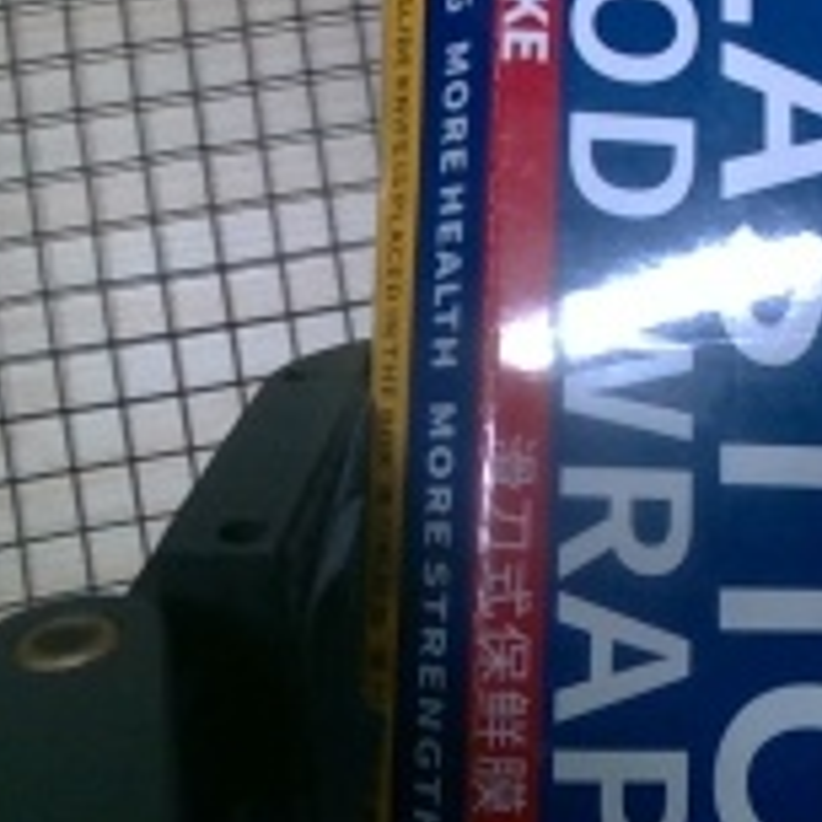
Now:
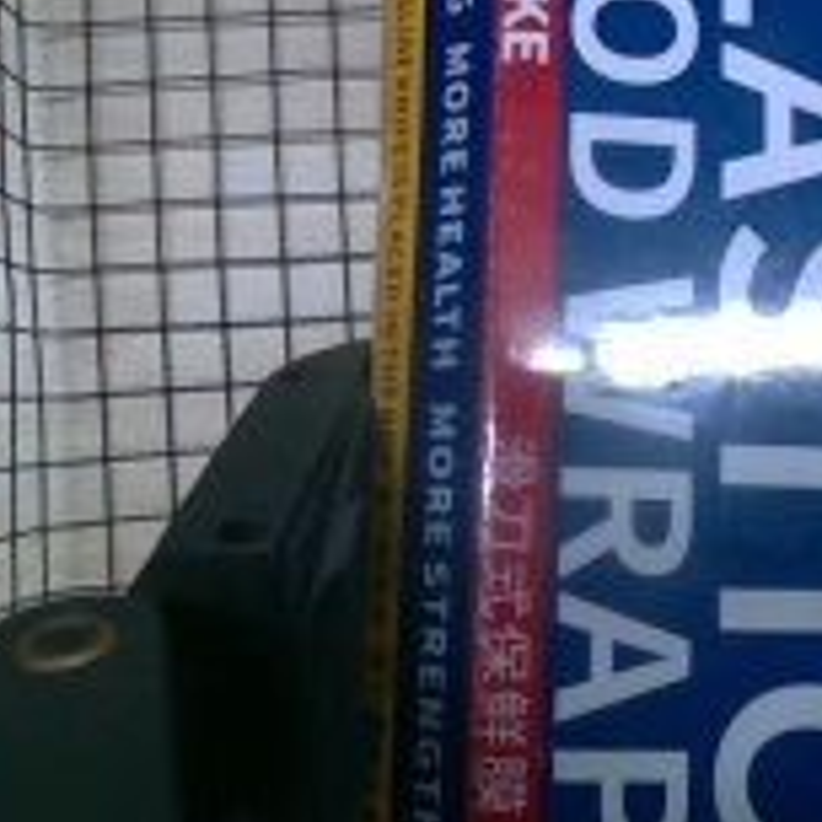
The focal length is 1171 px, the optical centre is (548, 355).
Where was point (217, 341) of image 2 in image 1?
[114, 349]
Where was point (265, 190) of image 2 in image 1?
[150, 192]
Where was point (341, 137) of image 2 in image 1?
[222, 131]
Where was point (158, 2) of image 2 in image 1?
[23, 9]
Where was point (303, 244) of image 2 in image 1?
[193, 244]
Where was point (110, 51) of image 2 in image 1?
out of view
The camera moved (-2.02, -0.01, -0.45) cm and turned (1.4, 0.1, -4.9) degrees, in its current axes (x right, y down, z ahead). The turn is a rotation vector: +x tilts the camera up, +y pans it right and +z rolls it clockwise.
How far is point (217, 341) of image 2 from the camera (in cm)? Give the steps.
Same point in image 1: (114, 349)
Lens distortion: small
Without the rotation = (114, 349) rotated by (-1.4, -0.1, 4.9) degrees = (113, 340)
Shift in x = 113 - 217 = -104 px
Pixels from centre = 113 - 548 = -435 px
Depth = (focal length · move right - pixels from centre · move ahead) / shift = (1171 · (-2.02) - (-435) · (-0.45)) / (-104) = (-2365.42 - 195.75) / (-104) = -2561.17 / (-104) = 24.6 cm
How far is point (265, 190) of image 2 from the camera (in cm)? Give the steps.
Same point in image 1: (150, 192)
Lens distortion: small
Without the rotation = (150, 192) rotated by (-1.4, -0.1, 4.9) degrees = (163, 188)
Shift in x = 163 - 265 = -102 px
Pixels from centre = 163 - 548 = -385 px
Depth = (focal length · move right - pixels from centre · move ahead) / shift = (1171 · (-2.02) - (-385) · (-0.45)) / (-102) = (-2365.42 - 173.25) / (-102) = -2538.67 / (-102) = 24.9 cm
